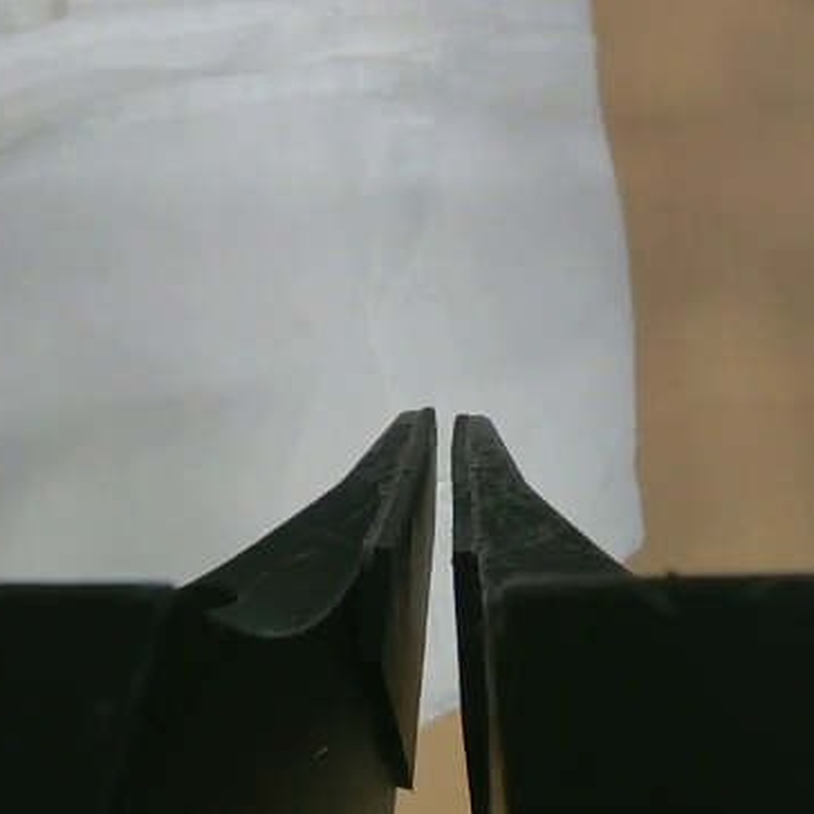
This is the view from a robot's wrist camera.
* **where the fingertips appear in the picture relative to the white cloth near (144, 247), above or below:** below
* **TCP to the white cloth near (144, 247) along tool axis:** 72mm
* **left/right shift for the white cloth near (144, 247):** left: 77mm
